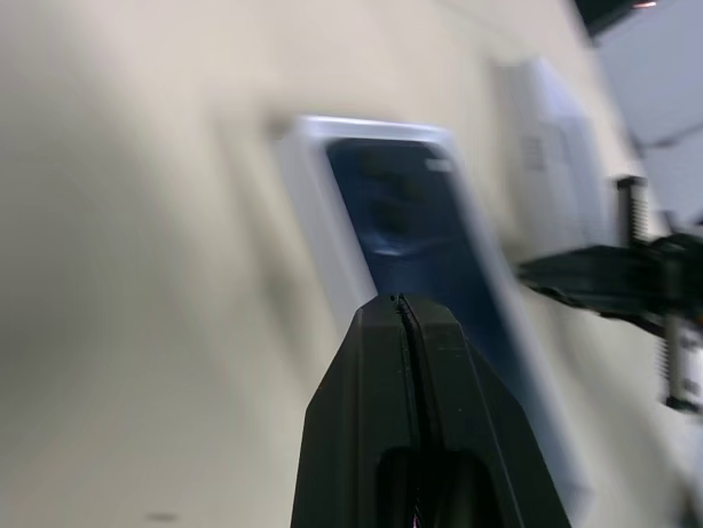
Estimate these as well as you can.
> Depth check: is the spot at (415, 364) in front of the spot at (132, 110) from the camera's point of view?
Yes
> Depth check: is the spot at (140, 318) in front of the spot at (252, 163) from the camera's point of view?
Yes
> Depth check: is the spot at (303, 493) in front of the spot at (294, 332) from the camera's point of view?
Yes
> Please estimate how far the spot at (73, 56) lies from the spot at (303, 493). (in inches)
5.0
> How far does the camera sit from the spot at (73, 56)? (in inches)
4.7
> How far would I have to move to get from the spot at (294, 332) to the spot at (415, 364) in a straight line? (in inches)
3.1
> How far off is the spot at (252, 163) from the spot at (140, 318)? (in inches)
2.5
